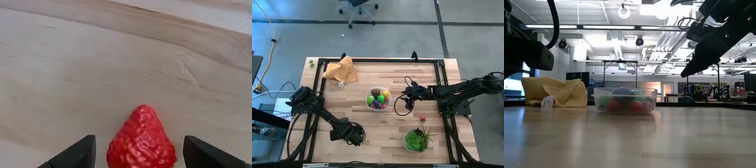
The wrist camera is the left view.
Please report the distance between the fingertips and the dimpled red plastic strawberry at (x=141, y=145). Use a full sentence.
The gap between the jaw tips and the dimpled red plastic strawberry at (x=141, y=145) is about 0.7 inches.
